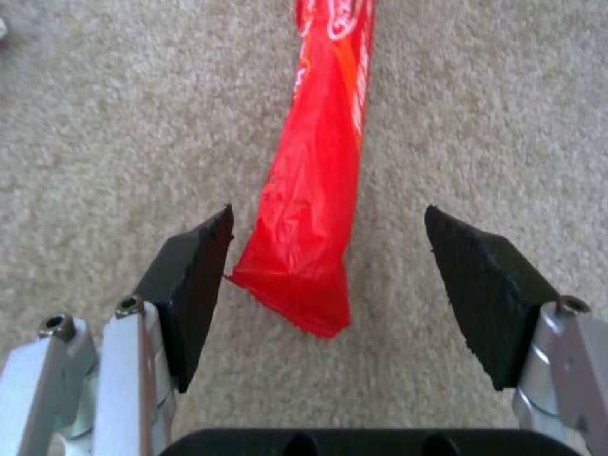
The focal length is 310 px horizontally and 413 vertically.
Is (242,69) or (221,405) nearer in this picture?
(221,405)

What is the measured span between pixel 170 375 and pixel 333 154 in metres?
0.086

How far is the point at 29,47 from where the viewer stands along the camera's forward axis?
174 millimetres

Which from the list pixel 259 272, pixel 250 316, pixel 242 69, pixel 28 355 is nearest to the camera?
pixel 28 355

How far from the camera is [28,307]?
133 millimetres

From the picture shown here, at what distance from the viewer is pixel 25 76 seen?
0.168 m

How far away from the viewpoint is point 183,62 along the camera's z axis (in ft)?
0.595

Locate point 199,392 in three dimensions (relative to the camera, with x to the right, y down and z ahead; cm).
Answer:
(-4.5, 5.3, 13.3)

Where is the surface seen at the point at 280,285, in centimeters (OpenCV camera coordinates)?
(-0.9, 1.7, 11.8)

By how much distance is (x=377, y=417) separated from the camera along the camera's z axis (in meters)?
0.136

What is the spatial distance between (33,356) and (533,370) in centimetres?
11.7

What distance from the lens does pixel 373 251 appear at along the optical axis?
0.158 metres

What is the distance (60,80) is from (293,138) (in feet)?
0.457

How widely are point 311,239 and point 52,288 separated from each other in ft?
0.384

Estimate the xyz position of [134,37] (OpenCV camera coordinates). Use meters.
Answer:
(-0.101, -0.085, 0.184)

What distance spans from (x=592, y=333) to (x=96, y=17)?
0.813 ft

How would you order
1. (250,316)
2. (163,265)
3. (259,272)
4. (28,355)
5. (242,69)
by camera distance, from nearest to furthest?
(28,355) < (163,265) < (259,272) < (250,316) < (242,69)

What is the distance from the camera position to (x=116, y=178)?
0.156 metres

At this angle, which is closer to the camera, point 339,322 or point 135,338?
point 135,338

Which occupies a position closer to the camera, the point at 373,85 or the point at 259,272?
the point at 259,272

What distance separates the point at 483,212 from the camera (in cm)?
16.7

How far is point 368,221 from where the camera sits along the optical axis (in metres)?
0.162

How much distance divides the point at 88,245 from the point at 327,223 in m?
0.113
